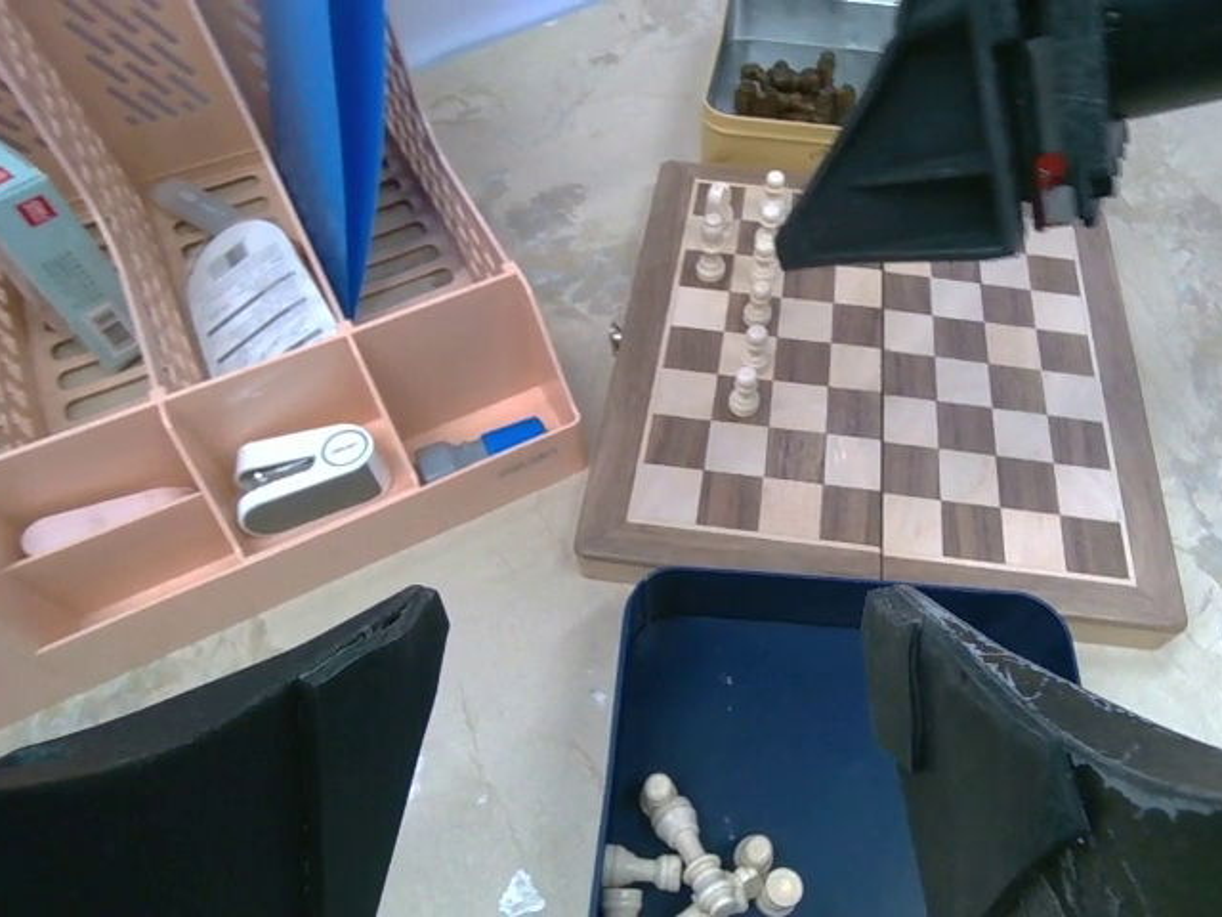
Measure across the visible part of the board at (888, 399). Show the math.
Real size: about 28.4 cm
Edges: (617, 365), (1147, 433)
Size in the image = sqrt((1147 - 617)^2 + (433 - 365)^2) = 534 px
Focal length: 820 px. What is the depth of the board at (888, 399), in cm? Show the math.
Distance from the camera = focal length * real size / size in the image = 820 * 28.4 / 534 = 43.6 cm
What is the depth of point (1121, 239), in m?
0.549
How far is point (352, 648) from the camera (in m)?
0.109
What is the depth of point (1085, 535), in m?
0.396
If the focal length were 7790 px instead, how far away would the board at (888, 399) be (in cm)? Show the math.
Distance from the camera = focal length * real size / size in the image = 7790 * 28.4 / 534 = 414.3 cm
